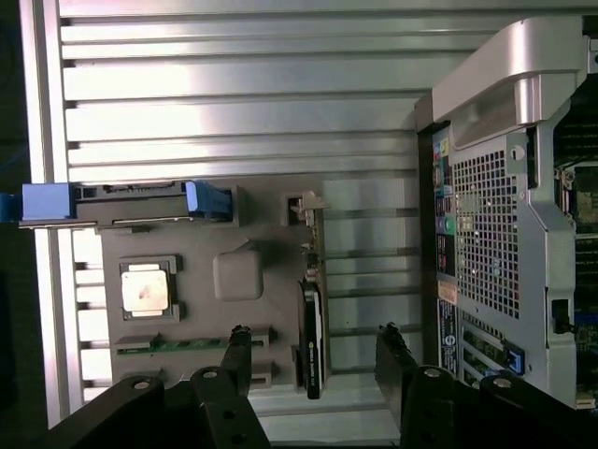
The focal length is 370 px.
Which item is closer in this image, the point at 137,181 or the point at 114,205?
the point at 114,205

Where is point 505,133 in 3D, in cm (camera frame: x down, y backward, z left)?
(-6.2, -23.7, -13.5)

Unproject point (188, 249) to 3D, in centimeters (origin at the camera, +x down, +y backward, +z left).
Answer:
(2.0, -35.9, 10.7)

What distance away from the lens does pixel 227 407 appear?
8.6 cm

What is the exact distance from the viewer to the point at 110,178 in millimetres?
364

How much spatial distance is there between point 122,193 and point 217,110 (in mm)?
181

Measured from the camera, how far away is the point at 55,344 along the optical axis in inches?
14.39

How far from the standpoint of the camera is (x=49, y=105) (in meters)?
0.361

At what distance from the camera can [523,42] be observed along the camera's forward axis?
0.204m

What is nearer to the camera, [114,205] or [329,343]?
[114,205]

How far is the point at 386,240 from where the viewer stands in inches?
14.62

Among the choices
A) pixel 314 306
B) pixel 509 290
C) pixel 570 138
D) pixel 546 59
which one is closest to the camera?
pixel 546 59

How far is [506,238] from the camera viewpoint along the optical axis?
0.242 metres

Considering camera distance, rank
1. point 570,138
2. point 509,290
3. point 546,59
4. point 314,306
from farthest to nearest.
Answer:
point 570,138, point 314,306, point 509,290, point 546,59

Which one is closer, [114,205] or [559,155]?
[114,205]

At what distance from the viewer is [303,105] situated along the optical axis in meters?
0.364

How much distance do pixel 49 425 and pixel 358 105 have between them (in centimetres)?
45.0

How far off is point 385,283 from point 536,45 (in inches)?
9.32

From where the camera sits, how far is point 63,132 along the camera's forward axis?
14.16 inches

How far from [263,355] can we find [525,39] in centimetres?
32.5

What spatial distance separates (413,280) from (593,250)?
0.581 ft

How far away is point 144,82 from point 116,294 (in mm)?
210

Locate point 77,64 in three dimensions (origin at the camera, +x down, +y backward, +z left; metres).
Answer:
(-0.164, -0.362, 0.220)
